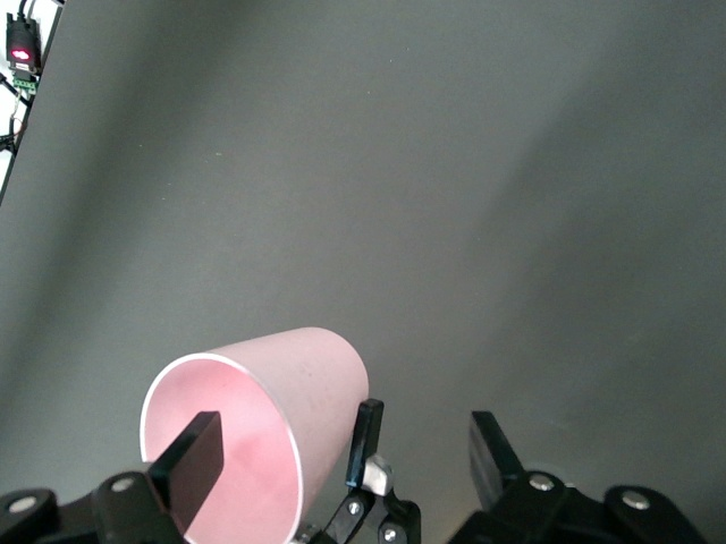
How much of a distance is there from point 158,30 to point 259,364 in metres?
0.534

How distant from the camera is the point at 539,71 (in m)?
0.488

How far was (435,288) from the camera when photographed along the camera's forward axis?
58.0cm

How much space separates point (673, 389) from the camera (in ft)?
1.897

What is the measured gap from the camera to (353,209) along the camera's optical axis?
0.561 m

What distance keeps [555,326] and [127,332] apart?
612mm

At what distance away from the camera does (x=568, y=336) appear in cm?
57.4

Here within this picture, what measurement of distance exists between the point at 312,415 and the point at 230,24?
513 millimetres

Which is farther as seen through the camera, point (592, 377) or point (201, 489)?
point (592, 377)

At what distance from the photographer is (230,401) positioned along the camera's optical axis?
19.7 cm

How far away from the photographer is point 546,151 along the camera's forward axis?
20.19 inches

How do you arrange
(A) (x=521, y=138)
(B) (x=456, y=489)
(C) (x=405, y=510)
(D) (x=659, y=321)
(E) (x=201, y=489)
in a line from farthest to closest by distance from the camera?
(B) (x=456, y=489), (D) (x=659, y=321), (A) (x=521, y=138), (C) (x=405, y=510), (E) (x=201, y=489)

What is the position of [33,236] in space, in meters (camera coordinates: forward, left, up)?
(0.624, 0.477, 0.054)

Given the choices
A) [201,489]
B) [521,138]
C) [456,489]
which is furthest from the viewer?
[456,489]

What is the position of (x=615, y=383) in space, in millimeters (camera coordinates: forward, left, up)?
(585, -335, -148)

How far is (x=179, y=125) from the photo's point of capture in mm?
552

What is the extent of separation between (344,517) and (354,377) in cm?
6.8

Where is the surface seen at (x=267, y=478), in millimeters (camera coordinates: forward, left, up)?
(196, 44, -92)

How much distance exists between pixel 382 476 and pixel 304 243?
1.341 ft

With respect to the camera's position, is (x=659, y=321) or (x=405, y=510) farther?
(x=659, y=321)

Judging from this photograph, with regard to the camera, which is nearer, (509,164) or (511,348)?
(509,164)

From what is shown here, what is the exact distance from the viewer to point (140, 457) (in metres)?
0.726

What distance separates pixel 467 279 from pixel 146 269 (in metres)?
0.445
